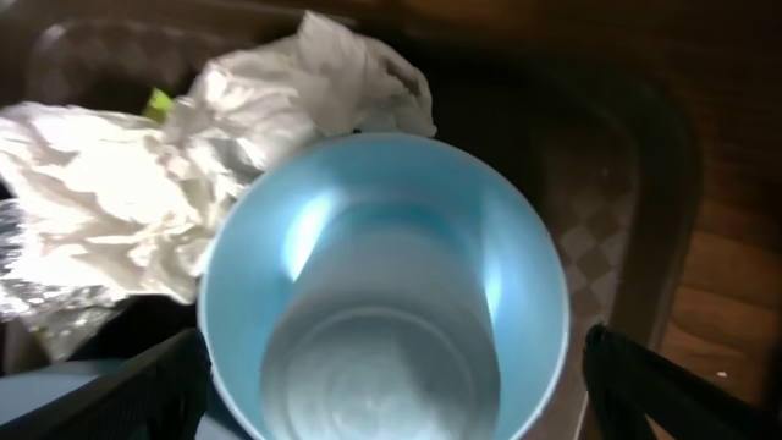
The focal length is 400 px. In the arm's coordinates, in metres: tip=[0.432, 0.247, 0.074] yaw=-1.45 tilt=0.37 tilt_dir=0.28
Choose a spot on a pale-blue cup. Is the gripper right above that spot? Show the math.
Pale-blue cup: at (380, 330)
Going straight down, the gripper lands at: (386, 363)
Error right in the picture ≈ -0.001 m
Error up in the picture ≈ 0.011 m
Picture right, in the arm's axes = (cos(yaw), sin(yaw)) = (cos(-1.45), sin(-1.45)) = (0.121, -0.993)
Picture up, in the arm's axes = (-sin(yaw), cos(yaw)) = (0.993, 0.121)
Move = error right · picture right + error up · picture up = -0.001 · (0.121, -0.993) + 0.011 · (0.993, 0.121) = (0.011, 0.002) m
New position = tip + move = (0.432, 0.247) + (0.011, 0.002) = (0.443, 0.249) m
Distance to move = √(0.011² + 0.002²) = 0.011 m
Lined up (within 0.02 m)? 0.011 < 0.02, so yes
